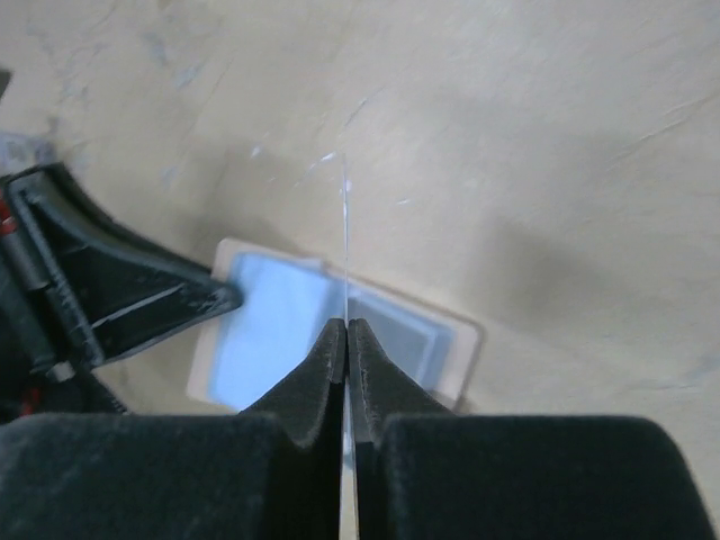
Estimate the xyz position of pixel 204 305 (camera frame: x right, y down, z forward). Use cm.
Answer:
(-8.8, 2.0, 27.2)

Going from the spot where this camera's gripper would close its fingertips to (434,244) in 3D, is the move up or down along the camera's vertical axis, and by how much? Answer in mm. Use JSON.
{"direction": "up", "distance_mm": 31}

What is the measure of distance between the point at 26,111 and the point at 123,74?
0.465 ft

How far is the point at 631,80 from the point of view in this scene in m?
0.207

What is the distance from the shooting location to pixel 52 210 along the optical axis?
222 mm

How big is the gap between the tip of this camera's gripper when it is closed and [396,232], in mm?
119

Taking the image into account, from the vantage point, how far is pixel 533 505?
30 millimetres

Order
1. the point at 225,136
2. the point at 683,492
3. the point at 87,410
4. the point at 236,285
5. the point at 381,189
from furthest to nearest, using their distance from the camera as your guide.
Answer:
1. the point at 87,410
2. the point at 225,136
3. the point at 236,285
4. the point at 381,189
5. the point at 683,492

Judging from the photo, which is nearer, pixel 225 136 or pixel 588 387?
pixel 588 387

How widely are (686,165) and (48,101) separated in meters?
0.469

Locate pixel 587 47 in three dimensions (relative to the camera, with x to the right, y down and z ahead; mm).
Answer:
(99, -97, 214)

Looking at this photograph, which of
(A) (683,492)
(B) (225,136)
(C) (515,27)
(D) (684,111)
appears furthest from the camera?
(B) (225,136)

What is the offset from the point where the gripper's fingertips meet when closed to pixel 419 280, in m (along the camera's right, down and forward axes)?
(0.034, -0.012, 0.105)

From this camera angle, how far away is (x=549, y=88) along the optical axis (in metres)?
0.222

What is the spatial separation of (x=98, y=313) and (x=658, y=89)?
0.279 m

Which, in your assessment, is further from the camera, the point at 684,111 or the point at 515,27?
the point at 515,27

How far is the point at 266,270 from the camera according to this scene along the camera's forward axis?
0.284 meters

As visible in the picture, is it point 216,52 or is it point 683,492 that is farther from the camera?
point 216,52

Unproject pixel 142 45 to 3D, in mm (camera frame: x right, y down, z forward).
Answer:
(-160, -165, 356)

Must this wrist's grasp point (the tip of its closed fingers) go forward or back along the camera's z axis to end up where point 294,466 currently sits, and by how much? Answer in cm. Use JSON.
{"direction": "back", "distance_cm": 10.6}

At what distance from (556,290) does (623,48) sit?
0.349ft

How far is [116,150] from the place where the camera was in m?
0.374

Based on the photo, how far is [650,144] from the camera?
20.3 centimetres

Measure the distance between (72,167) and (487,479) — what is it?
1.502 feet

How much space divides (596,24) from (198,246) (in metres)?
0.260

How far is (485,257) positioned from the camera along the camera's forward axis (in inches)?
9.35

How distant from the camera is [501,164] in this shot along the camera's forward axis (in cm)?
23.3
